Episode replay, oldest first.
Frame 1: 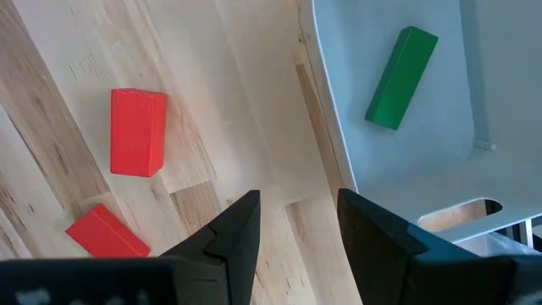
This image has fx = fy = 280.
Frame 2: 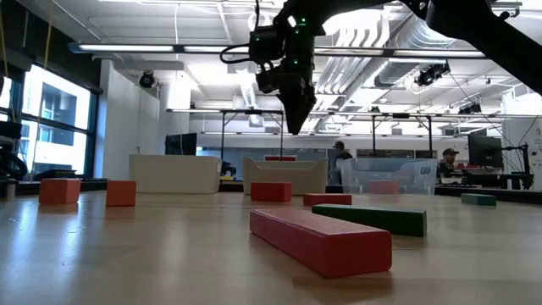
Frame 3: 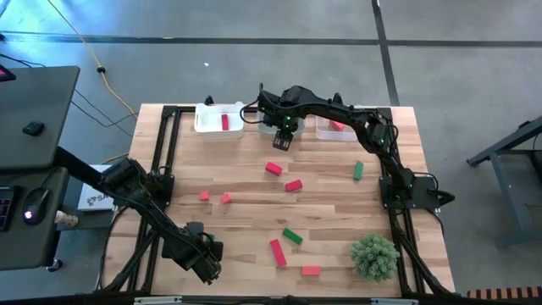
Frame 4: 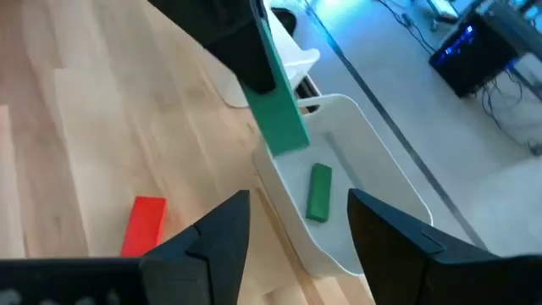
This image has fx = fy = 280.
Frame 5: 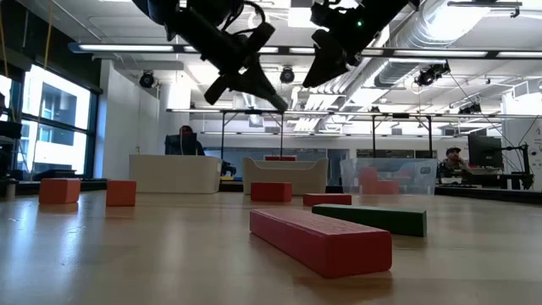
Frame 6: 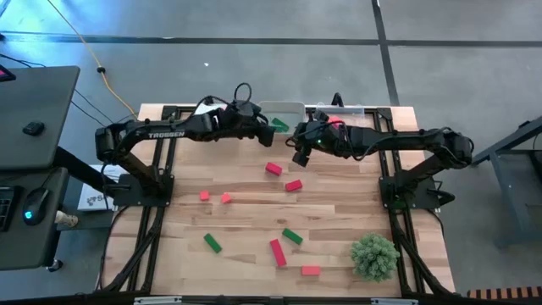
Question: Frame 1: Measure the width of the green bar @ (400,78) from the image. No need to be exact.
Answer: 3 centimeters

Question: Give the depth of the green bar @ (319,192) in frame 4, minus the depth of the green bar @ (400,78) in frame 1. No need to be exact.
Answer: 14 centimeters

